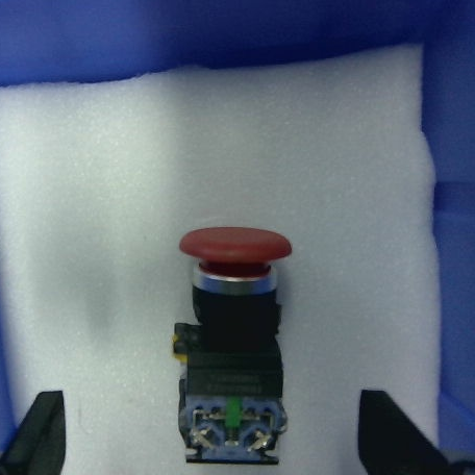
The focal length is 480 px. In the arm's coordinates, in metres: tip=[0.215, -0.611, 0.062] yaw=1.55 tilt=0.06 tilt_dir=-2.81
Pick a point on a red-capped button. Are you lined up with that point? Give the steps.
Red-capped button: at (236, 251)
Spot straight below the gripper: (215, 397)
Gap right in the picture ~ 0.007 m
Gap up in the picture ~ 0.050 m
Picture right, in the arm's axes = (cos(yaw), sin(yaw)) = (cos(1.55), sin(1.55)) = (0.021, 1.000)
Picture up, in the arm's axes = (-sin(yaw), cos(yaw)) = (-1.000, 0.021)
Move = gap right * picture right + gap up * picture up = 0.007 * (0.021, 1.000) + 0.050 * (-1.000, 0.021) = (-0.050, 0.008) m
New position = tip + move = (0.215, -0.611) + (-0.050, 0.008) = (0.165, -0.603) m
Distance to move = sqrt((-0.050)**2 + 0.008**2) = 0.051 m
Lined up (within 0.02 m)? 0.051 >= 0.02, so no
